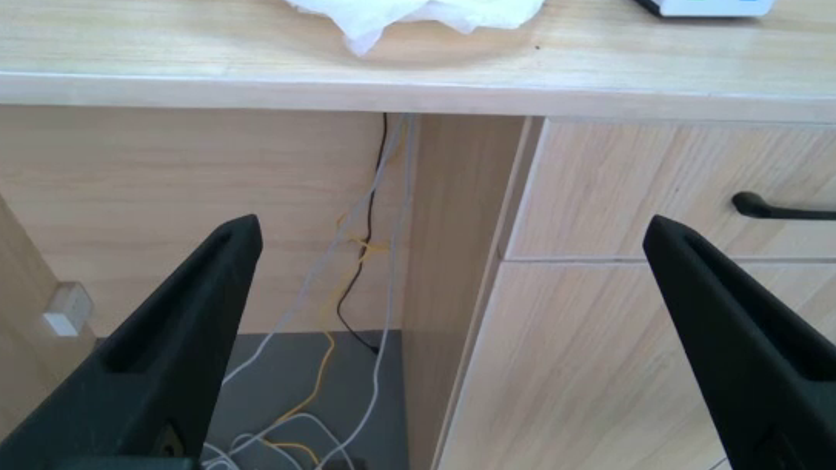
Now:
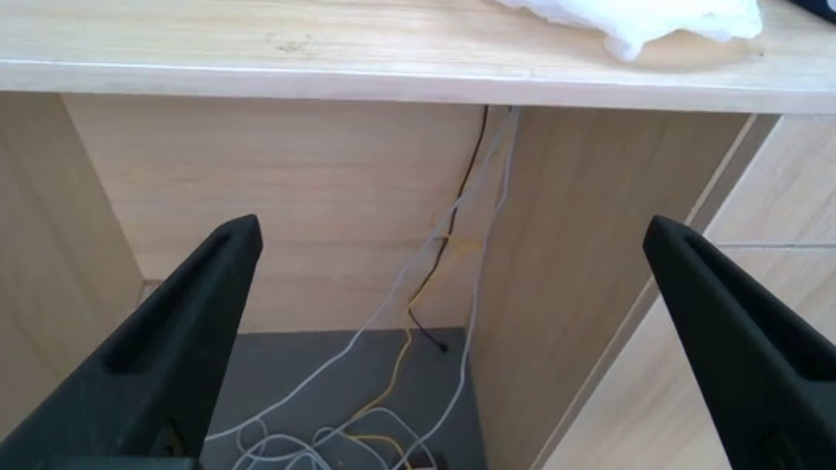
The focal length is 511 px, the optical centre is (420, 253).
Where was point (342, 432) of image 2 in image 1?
[262, 438]
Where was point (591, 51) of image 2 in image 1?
[327, 45]
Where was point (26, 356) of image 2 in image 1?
out of view
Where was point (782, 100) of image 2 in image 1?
[533, 101]
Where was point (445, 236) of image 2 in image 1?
[365, 237]
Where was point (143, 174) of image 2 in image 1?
[37, 173]
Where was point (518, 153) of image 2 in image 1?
[422, 152]
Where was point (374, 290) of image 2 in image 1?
[301, 292]
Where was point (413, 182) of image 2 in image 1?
[322, 182]
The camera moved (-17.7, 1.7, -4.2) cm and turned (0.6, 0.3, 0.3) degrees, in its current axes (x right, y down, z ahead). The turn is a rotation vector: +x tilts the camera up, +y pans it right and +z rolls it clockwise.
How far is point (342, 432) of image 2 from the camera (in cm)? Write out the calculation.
Same point in image 1: (262, 438)
Lens distortion: small
Corrected for the turn = (262, 438) rotated by (-0.6, -0.3, -0.3) degrees = (259, 445)
Parallax in x = 259 - 342 = -83 px
Pixels from centre = 259 - 420 = -161 px
Depth = (focal length * move right - pixels from centre * move ahead) / parallax = (511 * (-17.7) - (-161) * (-4.2)) / (-83) = (-9044.7 - 676.2) / (-83) = -9720.9 / (-83) = 117.1 cm
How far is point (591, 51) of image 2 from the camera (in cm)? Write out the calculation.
Same point in image 1: (327, 45)
Lens distortion: small
Corrected for the turn = (327, 45) rotated by (-0.6, -0.3, -0.3) degrees = (324, 52)
Parallax in x = 324 - 591 = -267 px
Pixels from centre = 324 - 420 = -96 px
Depth = (focal length * move right - pixels from centre * move ahead) / parallax = (511 * (-17.7) - (-96) * (-4.2)) / (-267) = (-9044.7 - 403.2) / (-267) = -9447.9 / (-267) = 35.4 cm
